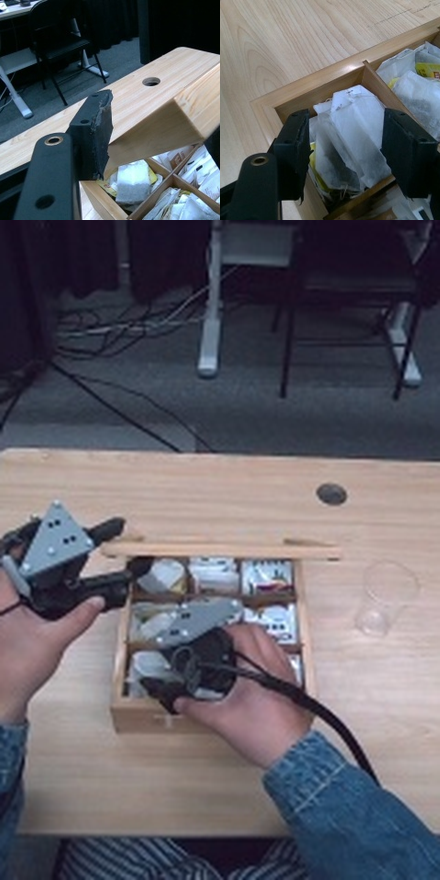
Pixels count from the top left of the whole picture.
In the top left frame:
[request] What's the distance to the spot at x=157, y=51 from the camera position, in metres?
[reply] 1.559 m
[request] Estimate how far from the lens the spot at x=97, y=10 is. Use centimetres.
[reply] 240.5 cm
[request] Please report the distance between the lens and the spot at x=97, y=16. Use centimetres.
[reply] 243.9 cm
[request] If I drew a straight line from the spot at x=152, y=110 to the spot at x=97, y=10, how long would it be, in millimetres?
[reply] 2309 mm
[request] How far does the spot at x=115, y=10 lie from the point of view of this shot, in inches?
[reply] 100.9 in
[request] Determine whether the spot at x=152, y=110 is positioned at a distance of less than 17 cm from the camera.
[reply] no
